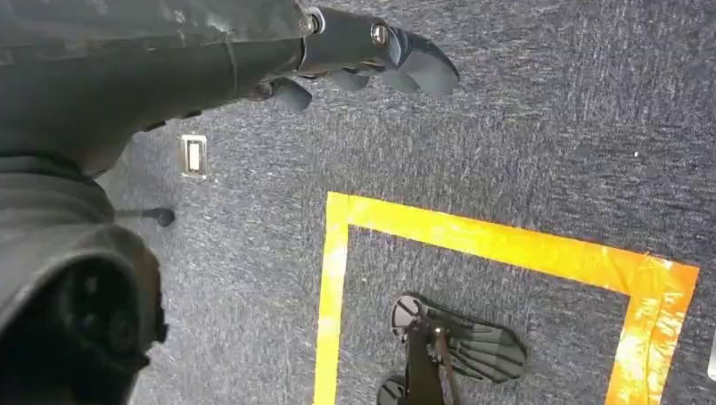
depth check: the spot at (441, 7) beyond the spot at (630, 154)? (yes/no)
Yes.
What's the z-distance of the spot at (547, 74) from the camera? Round it.
20 inches.
what is distance of the spot at (531, 179) to the camera
Round it.
21 inches.
Tell me how far into the scene the dark carpet seen at (512, 124) sits, measured from the camera. Round it.
21 inches.
